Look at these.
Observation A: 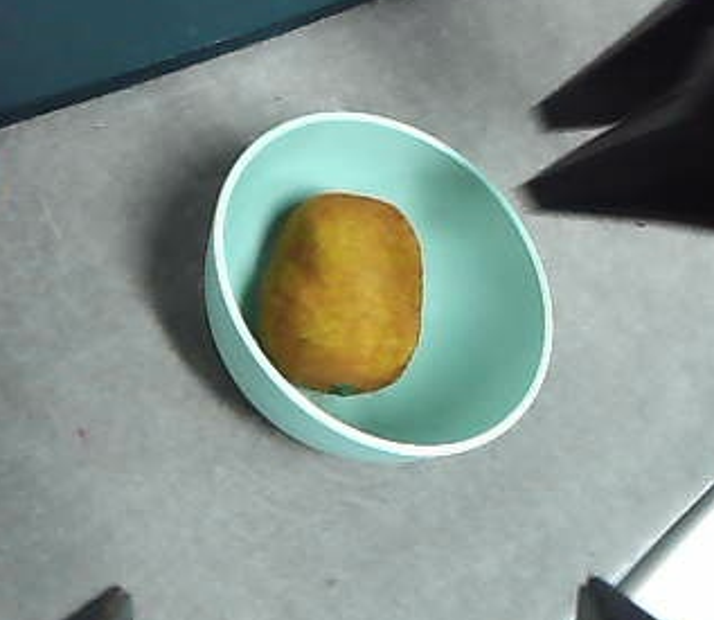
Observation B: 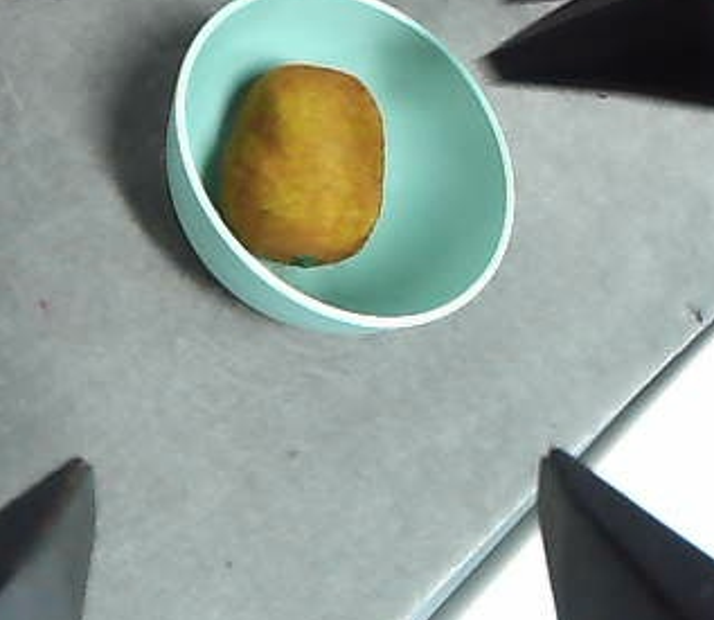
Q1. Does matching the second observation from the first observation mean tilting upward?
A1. no

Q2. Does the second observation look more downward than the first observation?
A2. yes

